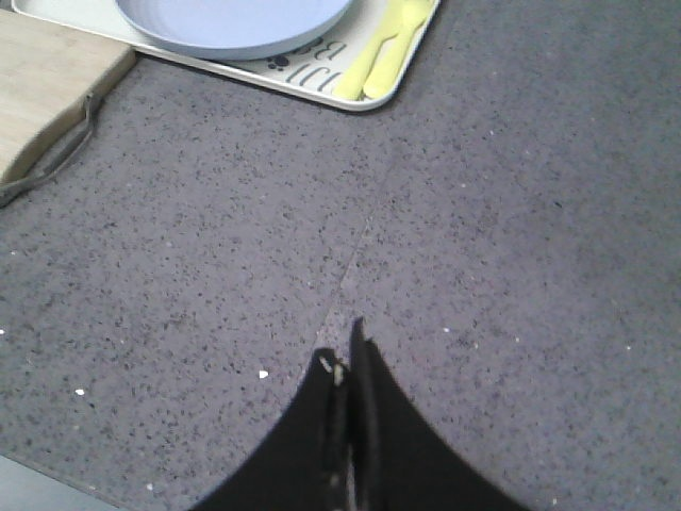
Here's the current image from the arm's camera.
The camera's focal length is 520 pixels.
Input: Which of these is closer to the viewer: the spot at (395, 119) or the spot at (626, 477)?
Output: The spot at (626, 477).
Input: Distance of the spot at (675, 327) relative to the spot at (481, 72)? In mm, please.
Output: 252 millimeters.
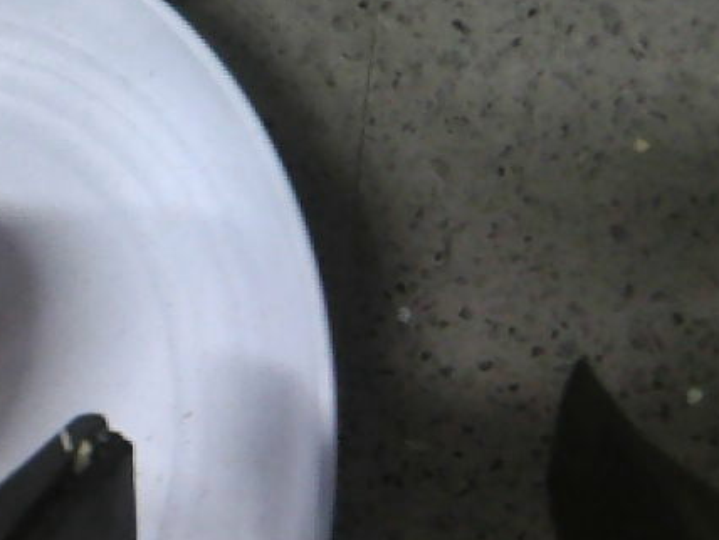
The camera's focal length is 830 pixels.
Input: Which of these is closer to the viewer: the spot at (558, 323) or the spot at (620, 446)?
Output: The spot at (620, 446).
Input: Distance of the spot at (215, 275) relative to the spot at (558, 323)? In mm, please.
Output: 67 millimeters.
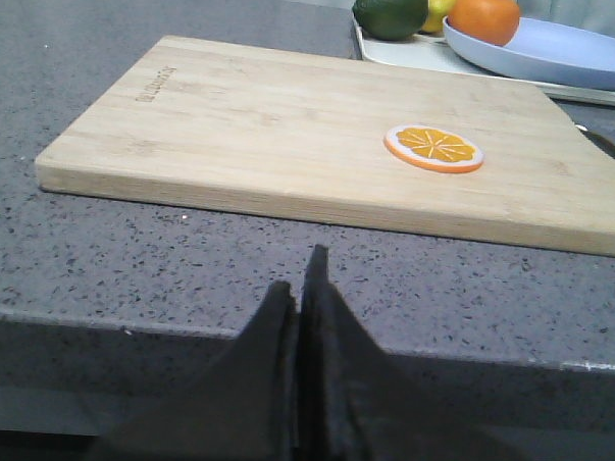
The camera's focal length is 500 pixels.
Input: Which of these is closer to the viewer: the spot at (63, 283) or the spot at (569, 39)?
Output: The spot at (63, 283).
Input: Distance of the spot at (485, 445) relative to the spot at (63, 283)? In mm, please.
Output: 175 millimeters.
